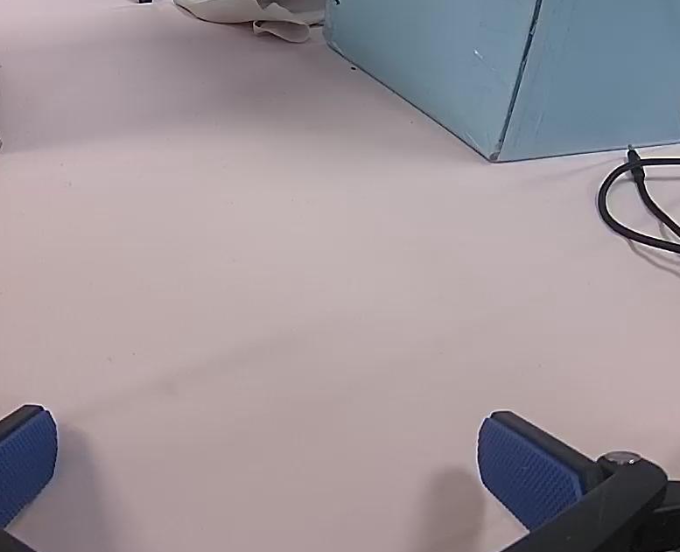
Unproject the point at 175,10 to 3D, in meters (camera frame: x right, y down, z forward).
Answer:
(-0.117, -0.195, 0.442)

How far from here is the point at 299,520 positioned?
0.143m

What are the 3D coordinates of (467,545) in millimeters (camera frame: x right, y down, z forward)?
(31, 64, 145)

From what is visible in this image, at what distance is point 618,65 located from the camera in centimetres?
31.7

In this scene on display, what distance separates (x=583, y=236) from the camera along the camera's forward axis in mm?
272

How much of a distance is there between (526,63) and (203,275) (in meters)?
0.178

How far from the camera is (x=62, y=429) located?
0.490 ft

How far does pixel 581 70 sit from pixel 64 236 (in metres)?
0.253

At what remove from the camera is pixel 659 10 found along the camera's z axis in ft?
1.020

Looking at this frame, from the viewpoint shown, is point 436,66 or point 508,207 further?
point 436,66

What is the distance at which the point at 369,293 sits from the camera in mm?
216

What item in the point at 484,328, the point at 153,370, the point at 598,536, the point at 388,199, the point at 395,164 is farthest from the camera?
the point at 395,164

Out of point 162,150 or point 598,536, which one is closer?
point 598,536

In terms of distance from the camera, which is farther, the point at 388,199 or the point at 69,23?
the point at 69,23

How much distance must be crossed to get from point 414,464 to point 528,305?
8.7 cm

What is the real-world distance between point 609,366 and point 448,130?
17.1cm

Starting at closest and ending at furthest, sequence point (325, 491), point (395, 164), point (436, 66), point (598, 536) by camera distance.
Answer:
point (598, 536), point (325, 491), point (395, 164), point (436, 66)

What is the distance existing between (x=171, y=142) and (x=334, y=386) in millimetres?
151

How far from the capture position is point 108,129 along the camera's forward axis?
0.914 ft

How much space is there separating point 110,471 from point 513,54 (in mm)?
243

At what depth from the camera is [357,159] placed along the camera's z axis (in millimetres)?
291

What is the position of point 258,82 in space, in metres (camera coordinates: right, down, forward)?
(-0.044, -0.106, 0.348)

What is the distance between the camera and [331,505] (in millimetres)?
148
